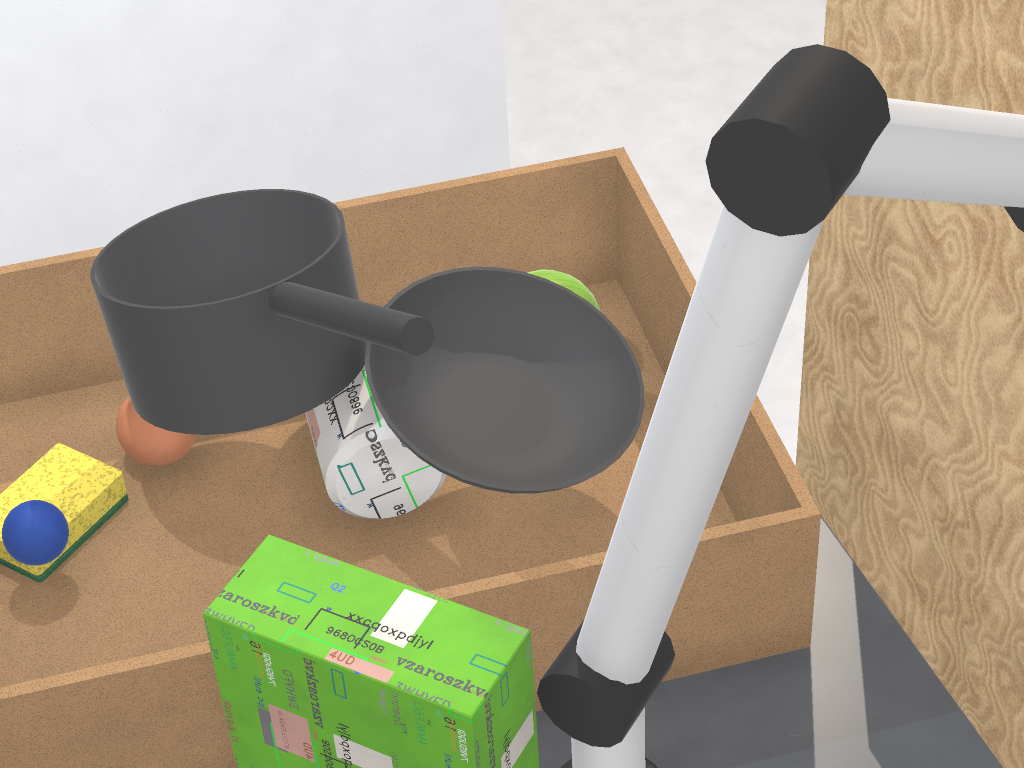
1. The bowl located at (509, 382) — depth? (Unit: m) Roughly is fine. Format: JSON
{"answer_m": 1.4}
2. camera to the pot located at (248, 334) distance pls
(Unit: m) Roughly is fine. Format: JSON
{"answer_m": 1.3}
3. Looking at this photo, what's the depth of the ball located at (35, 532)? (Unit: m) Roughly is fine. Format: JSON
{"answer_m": 1.3}
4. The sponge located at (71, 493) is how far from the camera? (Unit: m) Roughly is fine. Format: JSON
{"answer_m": 1.4}
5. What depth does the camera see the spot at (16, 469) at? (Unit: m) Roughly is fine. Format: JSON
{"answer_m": 1.4}
